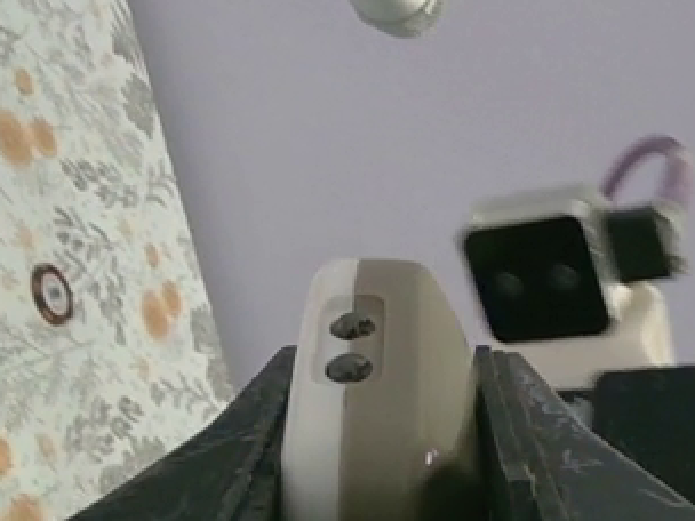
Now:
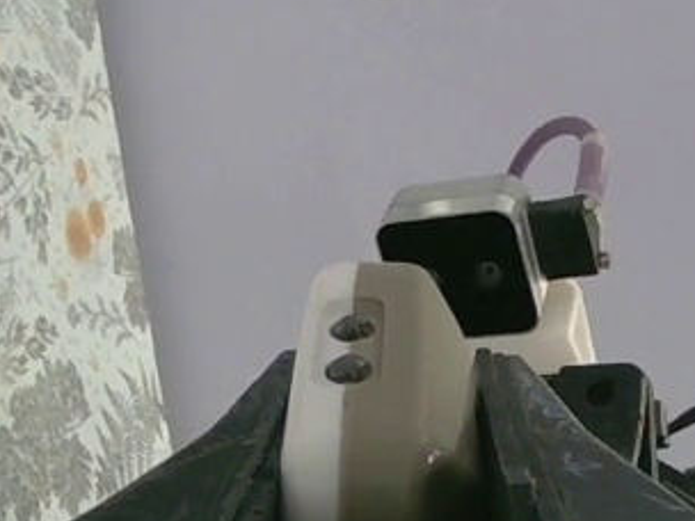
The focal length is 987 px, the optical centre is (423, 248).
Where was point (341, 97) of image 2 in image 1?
[396, 153]
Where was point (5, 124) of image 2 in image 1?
[73, 215]
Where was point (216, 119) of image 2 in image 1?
[278, 191]
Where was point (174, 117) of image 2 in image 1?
[238, 194]
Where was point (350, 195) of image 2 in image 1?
[417, 248]
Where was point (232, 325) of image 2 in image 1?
hidden
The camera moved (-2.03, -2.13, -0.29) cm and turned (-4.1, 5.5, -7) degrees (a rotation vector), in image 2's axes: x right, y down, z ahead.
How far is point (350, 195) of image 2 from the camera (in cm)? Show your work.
Match in image 1: (417, 248)
Lens distortion: small
With the camera's turn undone = (417, 248) rotated by (4.1, -5.5, 7) degrees = (326, 171)
Disparity in x = 326 - 350 = -24 px
Pixels from centre = 326 - 423 = -97 px
Depth = (focal length * move right - pixels from centre * move ahead) / disparity = (987 * (-2.03) - (-97) * (-0.29)) / (-24) = (-2003.61 - 28.13) / (-24) = -2031.74 / (-24) = 84.7 cm
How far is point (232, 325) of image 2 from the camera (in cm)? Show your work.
Match in image 1: hidden, so can't triangulate
Estimated depth ~ 85.5 cm
